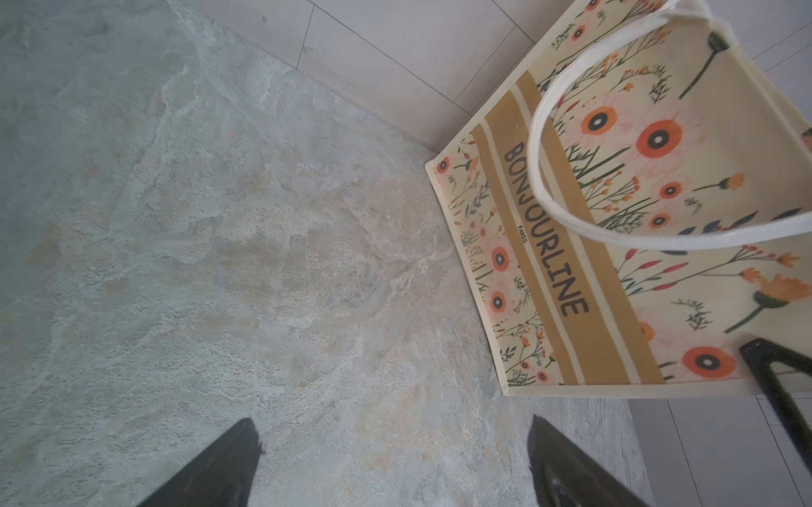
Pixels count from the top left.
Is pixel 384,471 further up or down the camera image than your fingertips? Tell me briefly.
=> Pixel 384,471 is further down in the camera image.
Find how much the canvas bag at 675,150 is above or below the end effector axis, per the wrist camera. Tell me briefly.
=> That's 6.1 centimetres up, gripper frame.
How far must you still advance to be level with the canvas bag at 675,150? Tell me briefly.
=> Roughly 20.0 centimetres.
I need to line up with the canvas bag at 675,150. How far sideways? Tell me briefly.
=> Approximately 24.4 centimetres to the right.
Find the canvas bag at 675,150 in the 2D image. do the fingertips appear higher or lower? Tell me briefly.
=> The fingertips are lower in the 2D image.
